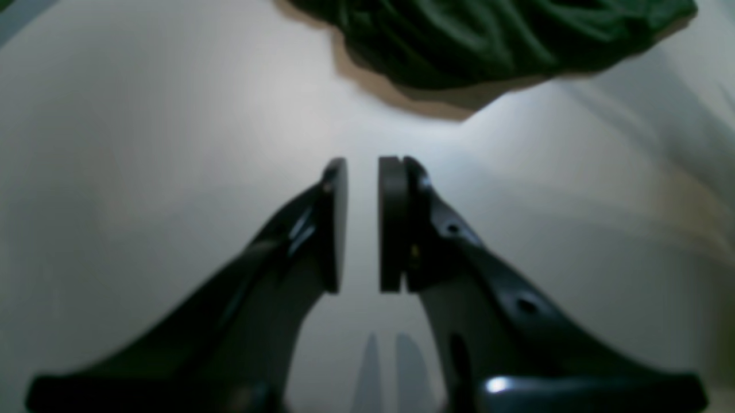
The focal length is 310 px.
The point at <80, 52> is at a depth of 8 in.
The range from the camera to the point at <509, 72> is 8 in.
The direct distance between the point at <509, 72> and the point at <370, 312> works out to 7 in.
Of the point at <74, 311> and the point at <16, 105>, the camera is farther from the point at <16, 105>.
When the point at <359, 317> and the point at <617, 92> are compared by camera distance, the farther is the point at <617, 92>.
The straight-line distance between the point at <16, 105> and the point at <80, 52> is 2 in.
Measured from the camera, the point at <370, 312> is 6 in away.
